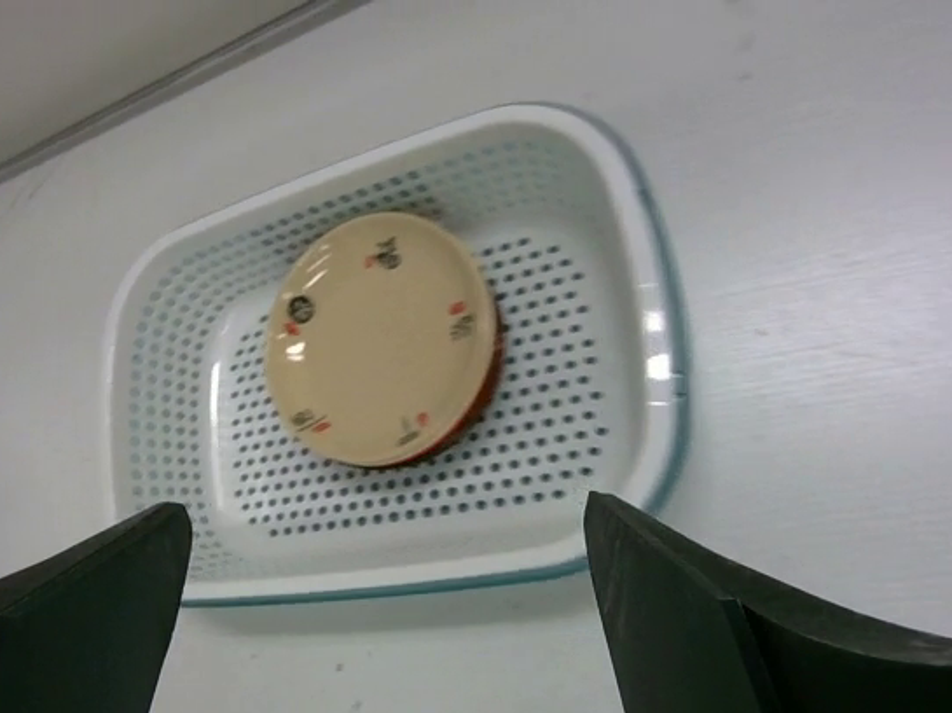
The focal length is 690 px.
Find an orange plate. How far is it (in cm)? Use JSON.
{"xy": [381, 327], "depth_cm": 42.2}
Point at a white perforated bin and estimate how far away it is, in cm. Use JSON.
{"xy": [530, 182], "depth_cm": 40.1}
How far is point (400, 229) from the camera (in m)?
0.41
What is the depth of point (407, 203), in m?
0.43
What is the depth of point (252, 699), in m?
0.47
